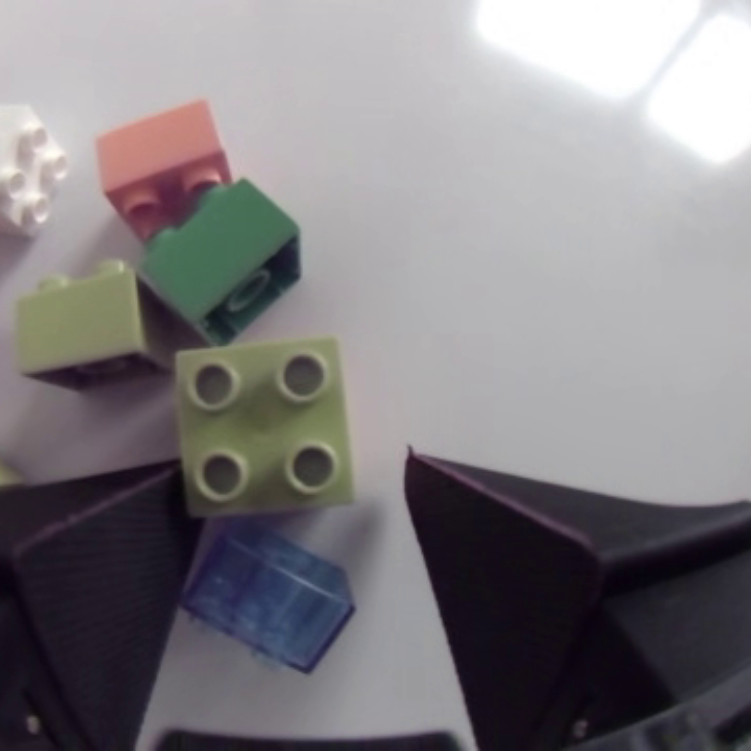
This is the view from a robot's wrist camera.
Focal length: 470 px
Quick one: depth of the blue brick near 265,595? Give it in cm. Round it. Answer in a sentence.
The distance from the camera to the blue brick near 265,595 is 8 cm.
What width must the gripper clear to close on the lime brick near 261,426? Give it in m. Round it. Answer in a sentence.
To fit around the lime brick near 261,426, the fingers should spread 0.03 m.
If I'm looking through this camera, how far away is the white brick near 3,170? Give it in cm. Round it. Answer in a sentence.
The white brick near 3,170 is at a depth of 11 cm.
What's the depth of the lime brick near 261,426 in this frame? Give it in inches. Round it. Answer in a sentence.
The lime brick near 261,426 appears at a camera distance of 3 in.
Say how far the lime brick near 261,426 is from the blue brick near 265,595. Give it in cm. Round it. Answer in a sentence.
The Euclidean distance from the lime brick near 261,426 to the blue brick near 265,595 measures 4 cm.
